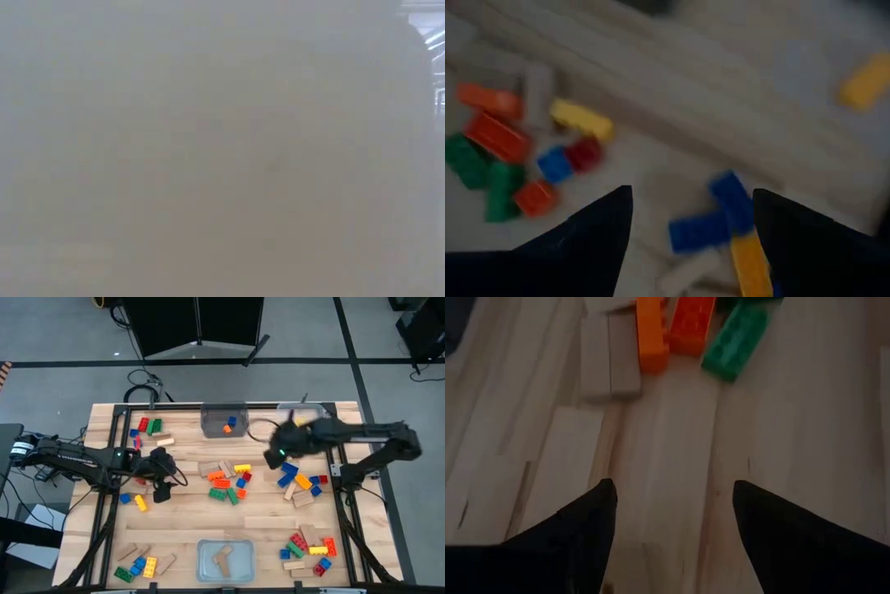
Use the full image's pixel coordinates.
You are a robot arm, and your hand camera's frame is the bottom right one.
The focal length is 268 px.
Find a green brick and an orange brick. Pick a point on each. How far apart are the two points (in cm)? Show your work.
Green brick: pixel (735, 342), depth ≈ 22.2 cm
Orange brick: pixel (652, 334), depth ≈ 21.2 cm
Offset across the image ≈ 6.9 cm
Depth offset = 22.2 - 21.2 = 1.0 cm
Total distance = √(offset across the image² + depth offset²) = √(6.9² + 1.0²) = 7.0 cm
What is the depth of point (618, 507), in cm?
20.9
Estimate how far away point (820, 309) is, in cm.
25.1
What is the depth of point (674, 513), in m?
0.207
